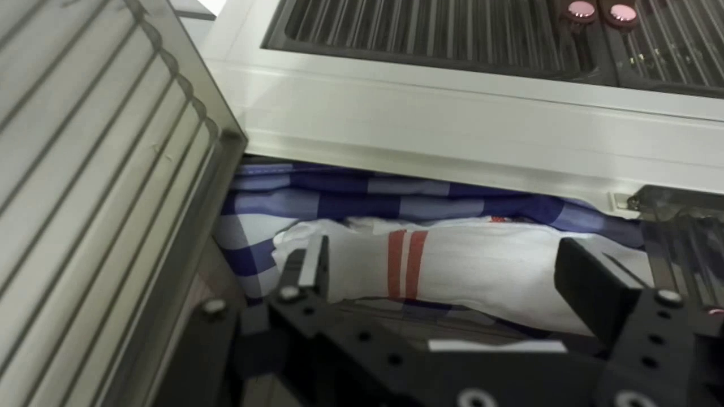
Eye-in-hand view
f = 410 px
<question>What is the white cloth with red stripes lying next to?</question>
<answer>A blue-and-white checked cloth</answer>
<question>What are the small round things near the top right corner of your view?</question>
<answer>Two pinkish knobs</answer>
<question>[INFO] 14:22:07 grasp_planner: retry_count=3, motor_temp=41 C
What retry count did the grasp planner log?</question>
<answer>3</answer>
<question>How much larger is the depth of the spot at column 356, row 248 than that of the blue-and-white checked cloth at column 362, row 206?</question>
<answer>5.3cm</answer>
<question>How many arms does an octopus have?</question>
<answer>Eight</answer>
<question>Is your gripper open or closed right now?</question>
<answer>Open</answer>
